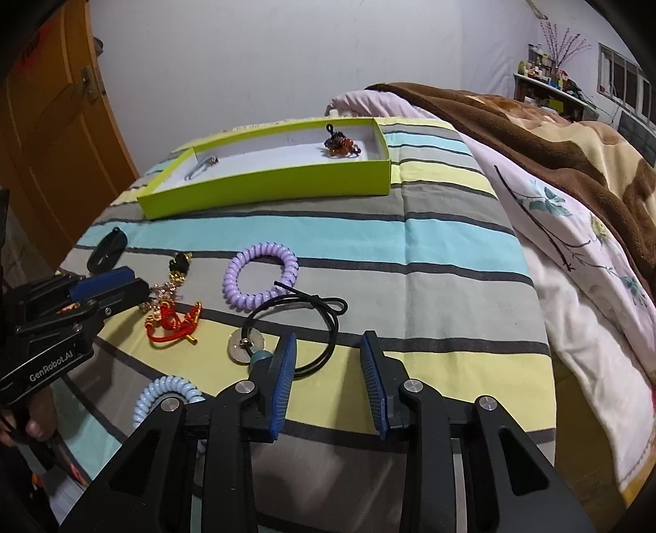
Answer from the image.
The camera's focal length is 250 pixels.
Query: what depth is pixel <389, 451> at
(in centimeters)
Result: 9.0 centimeters
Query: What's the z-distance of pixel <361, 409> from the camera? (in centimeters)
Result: 10.6 centimeters
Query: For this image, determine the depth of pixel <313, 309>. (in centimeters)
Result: 14.6 centimeters
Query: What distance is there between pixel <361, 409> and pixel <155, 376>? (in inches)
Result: 4.9 inches
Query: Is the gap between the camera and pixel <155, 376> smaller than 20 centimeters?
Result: yes
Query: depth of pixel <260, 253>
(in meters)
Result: 0.178 meters
